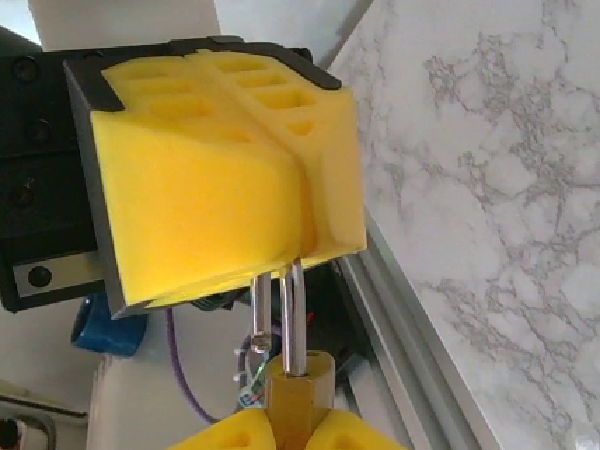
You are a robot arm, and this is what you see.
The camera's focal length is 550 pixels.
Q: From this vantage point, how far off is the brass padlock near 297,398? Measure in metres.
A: 0.085 meters
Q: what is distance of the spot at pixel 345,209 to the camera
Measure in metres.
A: 0.088 meters
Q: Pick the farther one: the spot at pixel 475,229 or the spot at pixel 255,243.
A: the spot at pixel 475,229
